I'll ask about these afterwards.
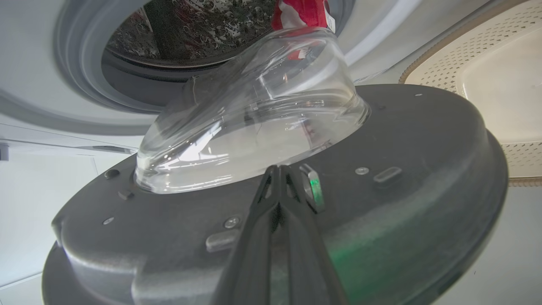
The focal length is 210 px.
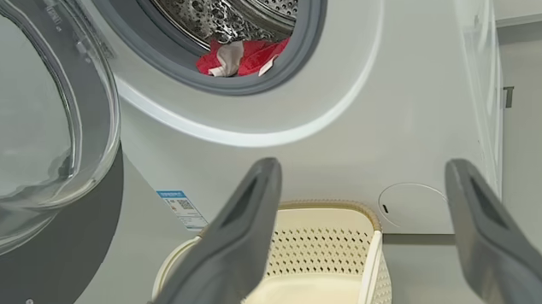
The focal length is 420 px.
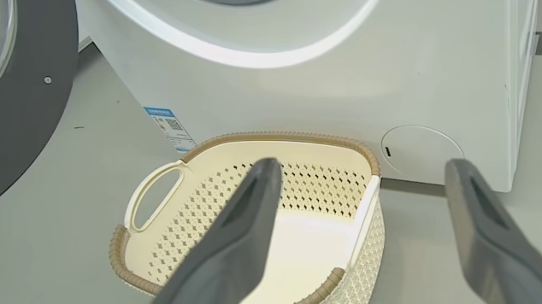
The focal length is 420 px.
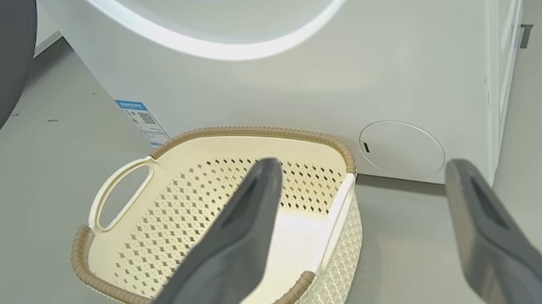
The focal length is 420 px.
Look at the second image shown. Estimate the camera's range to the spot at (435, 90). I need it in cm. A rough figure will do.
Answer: 45
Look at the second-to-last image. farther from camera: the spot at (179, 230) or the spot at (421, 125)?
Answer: spot at (179, 230)
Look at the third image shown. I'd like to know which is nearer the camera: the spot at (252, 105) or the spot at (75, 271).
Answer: spot at (252, 105)
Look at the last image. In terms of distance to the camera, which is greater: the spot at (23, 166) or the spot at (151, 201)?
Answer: spot at (23, 166)
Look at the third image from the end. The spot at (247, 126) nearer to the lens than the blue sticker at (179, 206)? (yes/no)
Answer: yes
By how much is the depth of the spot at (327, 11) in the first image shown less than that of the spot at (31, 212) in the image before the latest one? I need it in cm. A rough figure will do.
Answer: 71
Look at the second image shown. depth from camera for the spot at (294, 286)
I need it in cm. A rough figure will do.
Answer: 68
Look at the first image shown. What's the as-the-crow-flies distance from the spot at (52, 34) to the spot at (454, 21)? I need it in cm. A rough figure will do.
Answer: 45
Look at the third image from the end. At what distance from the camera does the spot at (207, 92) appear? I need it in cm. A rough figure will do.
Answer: 62
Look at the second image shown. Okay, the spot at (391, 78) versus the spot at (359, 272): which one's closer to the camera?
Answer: spot at (391, 78)
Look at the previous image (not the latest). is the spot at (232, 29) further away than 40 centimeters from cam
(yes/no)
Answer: yes
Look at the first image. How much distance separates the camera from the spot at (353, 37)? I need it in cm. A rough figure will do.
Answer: 29
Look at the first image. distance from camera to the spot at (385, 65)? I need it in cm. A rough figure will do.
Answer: 39
